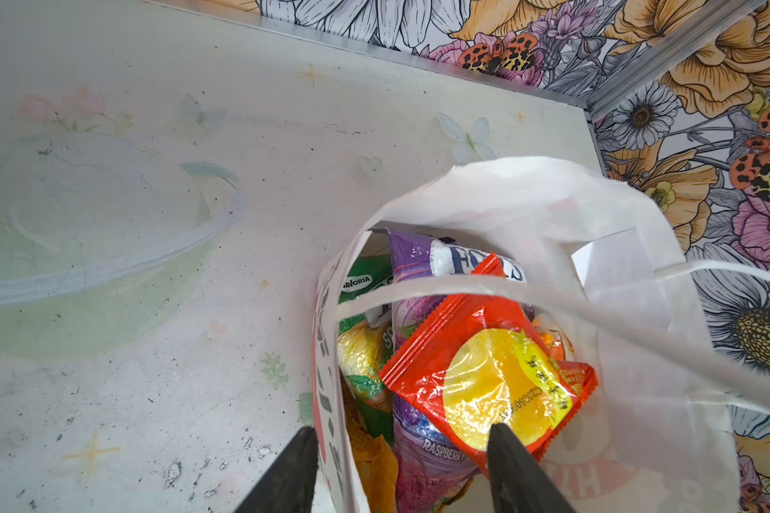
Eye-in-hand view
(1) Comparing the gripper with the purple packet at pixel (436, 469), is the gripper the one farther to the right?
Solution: no
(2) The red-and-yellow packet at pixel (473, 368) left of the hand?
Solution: no
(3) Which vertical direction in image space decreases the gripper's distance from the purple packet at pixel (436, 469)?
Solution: down
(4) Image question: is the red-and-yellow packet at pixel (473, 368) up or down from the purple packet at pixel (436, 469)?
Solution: up
